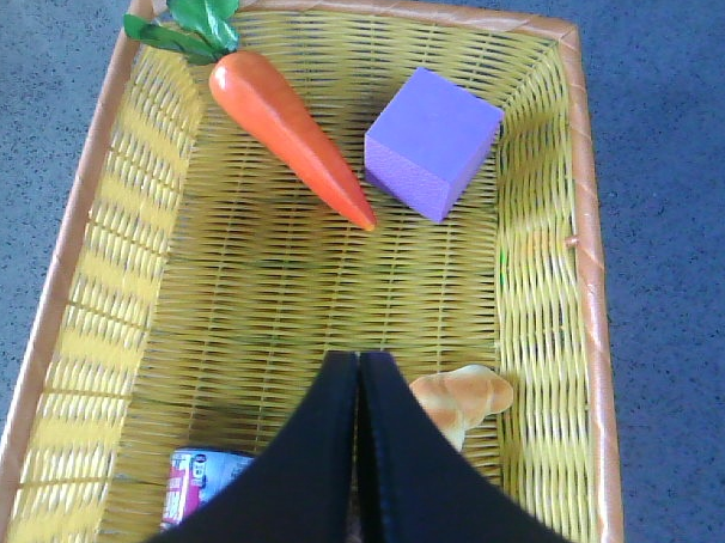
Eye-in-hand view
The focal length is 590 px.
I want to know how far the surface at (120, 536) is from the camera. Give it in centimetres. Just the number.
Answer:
32.2
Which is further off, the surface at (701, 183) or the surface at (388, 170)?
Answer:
surface at (701, 183)
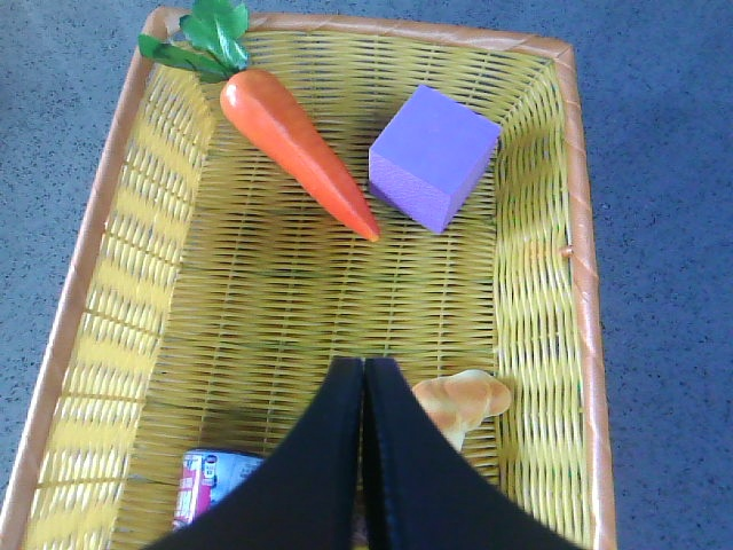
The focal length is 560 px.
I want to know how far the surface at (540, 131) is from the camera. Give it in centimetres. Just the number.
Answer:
38.0
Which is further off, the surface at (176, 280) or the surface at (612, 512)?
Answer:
surface at (176, 280)
